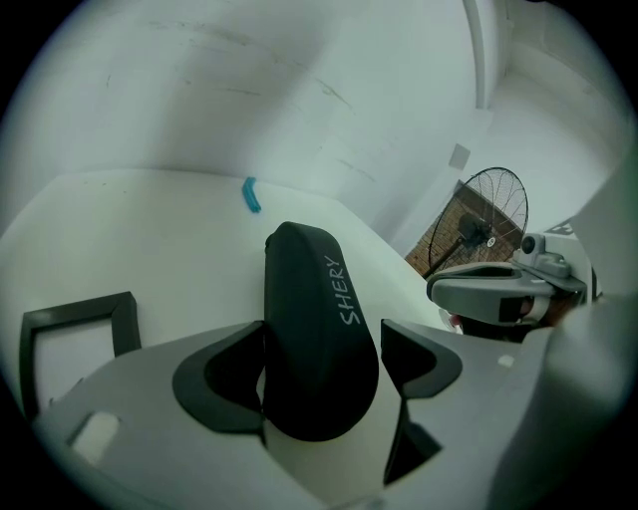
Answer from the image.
### Checking: how far is the spot at pixel <314, 314> from my camera right now? Round it.
Looks like 10 centimeters.

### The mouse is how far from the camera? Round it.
I don't see a mouse.

### From the camera's point of view, how much farther is the spot at pixel <242, 139> than the spot at pixel <304, 318>? Round it.
Close to 15 centimeters.

### Point to a black case.
<309, 299>

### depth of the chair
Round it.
This image doesn't seem to have a chair in it.

